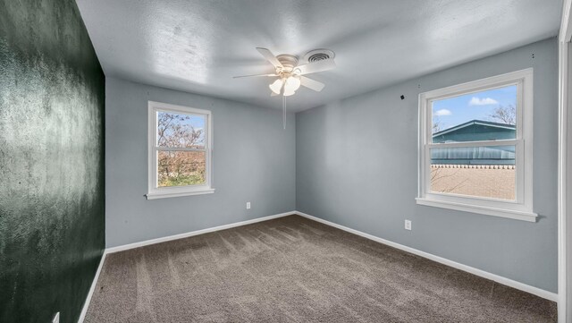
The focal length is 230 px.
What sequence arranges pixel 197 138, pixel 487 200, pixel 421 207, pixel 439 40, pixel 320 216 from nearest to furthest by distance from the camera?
pixel 439 40, pixel 487 200, pixel 421 207, pixel 197 138, pixel 320 216

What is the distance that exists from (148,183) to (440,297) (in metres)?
3.73

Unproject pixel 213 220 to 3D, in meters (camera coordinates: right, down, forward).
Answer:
(-1.25, 1.01, 3.87)

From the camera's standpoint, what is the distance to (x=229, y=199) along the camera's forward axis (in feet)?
13.3

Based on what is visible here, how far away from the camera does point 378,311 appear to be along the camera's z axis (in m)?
1.90

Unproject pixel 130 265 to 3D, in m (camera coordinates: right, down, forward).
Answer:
(-1.82, 1.22, 2.64)

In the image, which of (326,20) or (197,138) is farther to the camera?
(197,138)

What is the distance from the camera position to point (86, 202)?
190 cm

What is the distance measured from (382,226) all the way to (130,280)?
3231 millimetres

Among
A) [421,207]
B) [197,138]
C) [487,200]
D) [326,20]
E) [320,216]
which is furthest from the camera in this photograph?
[320,216]

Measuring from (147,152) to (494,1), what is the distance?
3992 millimetres

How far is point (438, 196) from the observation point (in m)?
2.85

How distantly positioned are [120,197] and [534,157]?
470 centimetres

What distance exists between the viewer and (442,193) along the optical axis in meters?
2.81

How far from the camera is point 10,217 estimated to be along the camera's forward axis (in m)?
0.84

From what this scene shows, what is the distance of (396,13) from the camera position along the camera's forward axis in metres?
1.71

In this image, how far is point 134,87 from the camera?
3154 mm

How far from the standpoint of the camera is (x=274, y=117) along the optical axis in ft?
15.4

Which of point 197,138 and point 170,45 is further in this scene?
point 197,138

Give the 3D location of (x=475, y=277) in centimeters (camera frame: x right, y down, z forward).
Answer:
(200, 123, 239)

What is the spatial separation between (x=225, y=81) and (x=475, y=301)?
361 centimetres

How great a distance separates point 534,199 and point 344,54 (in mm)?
2283

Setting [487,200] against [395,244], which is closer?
[487,200]
